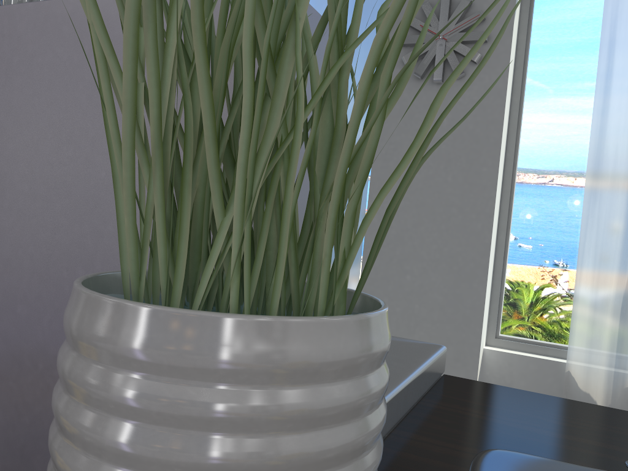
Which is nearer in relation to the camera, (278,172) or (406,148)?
(278,172)

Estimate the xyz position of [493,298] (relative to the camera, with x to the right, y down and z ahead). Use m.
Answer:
(1.08, 0.38, 3.28)

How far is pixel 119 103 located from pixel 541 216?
327cm

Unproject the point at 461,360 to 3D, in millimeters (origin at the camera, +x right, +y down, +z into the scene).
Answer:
(843, 713, 3107)

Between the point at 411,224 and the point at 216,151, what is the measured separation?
10.2 feet

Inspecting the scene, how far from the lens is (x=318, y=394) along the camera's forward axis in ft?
0.65

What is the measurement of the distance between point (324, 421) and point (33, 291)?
0.36 meters

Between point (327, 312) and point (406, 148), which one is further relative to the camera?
point (406, 148)

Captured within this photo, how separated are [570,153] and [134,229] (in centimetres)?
335

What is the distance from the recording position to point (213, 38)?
10.0 inches

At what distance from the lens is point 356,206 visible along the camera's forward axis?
0.23 meters

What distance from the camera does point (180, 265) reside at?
210 millimetres

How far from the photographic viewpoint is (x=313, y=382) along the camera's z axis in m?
0.20

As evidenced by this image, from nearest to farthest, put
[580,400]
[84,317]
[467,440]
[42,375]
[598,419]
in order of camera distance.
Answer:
[84,317] → [42,375] → [467,440] → [598,419] → [580,400]

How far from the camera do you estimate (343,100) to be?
8.7 inches

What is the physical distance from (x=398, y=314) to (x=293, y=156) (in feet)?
10.3

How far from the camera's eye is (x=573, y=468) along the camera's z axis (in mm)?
583

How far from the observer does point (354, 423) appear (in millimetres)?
211

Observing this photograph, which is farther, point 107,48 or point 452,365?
point 452,365

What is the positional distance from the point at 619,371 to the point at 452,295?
921 mm

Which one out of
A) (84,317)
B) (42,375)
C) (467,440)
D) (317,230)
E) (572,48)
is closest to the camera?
(84,317)

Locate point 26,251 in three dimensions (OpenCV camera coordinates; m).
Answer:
(-0.25, 0.01, 0.46)

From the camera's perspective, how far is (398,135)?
3.29 metres
